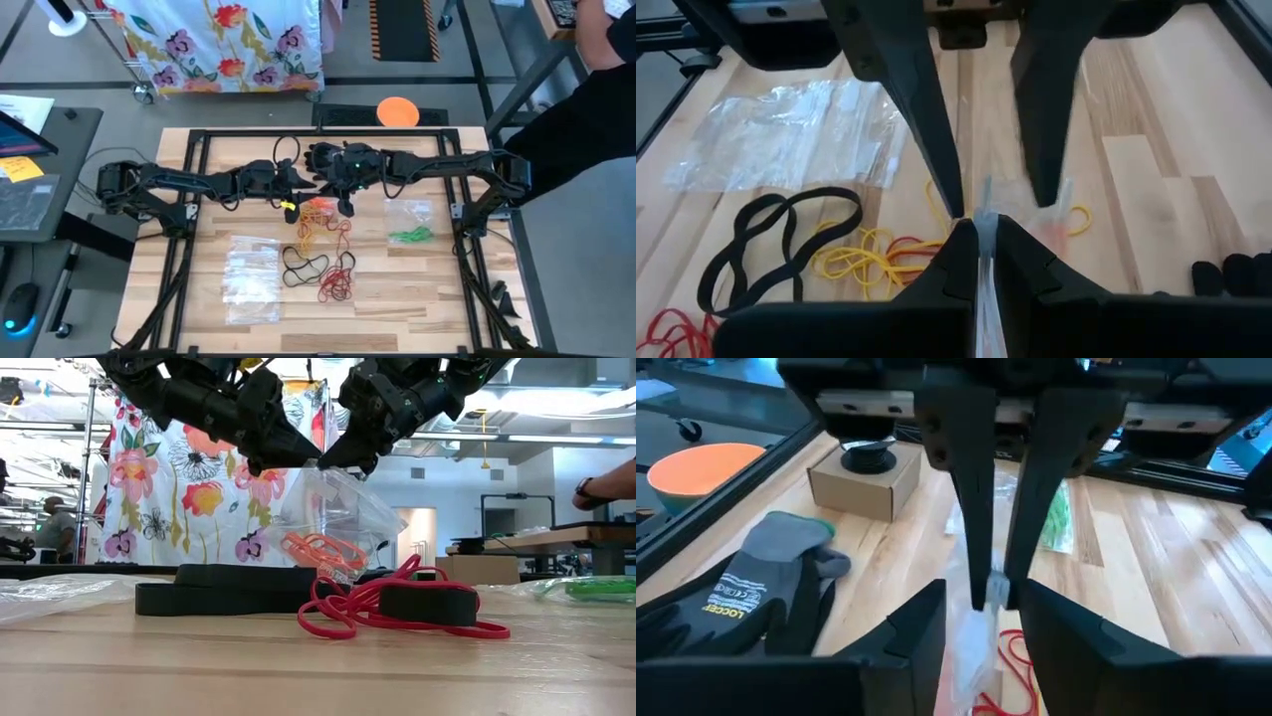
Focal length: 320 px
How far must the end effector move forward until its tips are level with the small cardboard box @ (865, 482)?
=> 269 mm
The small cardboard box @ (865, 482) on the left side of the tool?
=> yes
